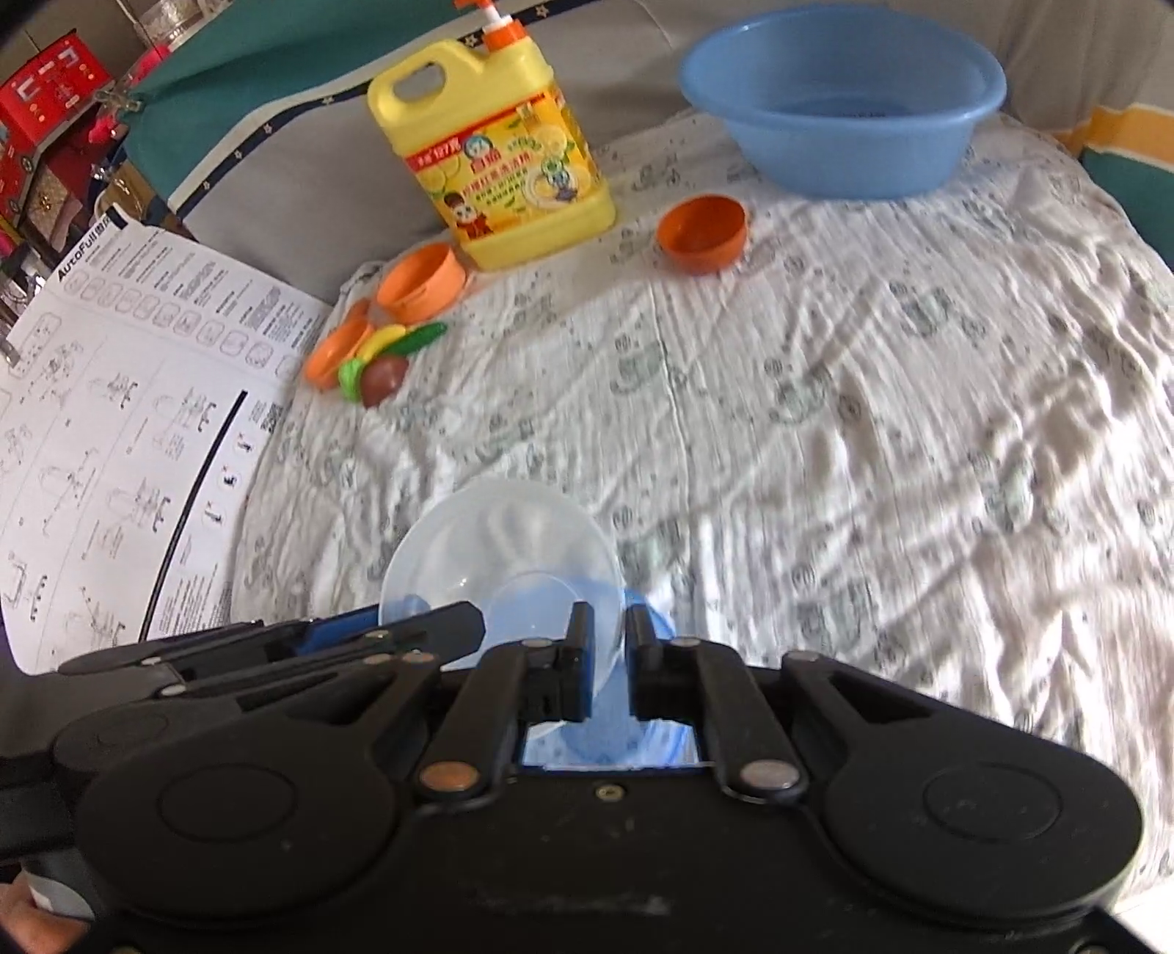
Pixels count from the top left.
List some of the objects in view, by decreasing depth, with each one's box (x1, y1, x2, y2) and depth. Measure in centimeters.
orange bowl: [303, 299, 373, 391]; 53.2 cm
orange bowl: [376, 243, 467, 326]; 46.4 cm
blue plastic container: [681, 5, 1007, 200]; 42.2 cm
yellow detergent bottle: [368, 0, 616, 269]; 38.2 cm
orange bowl: [657, 194, 748, 275]; 37.8 cm

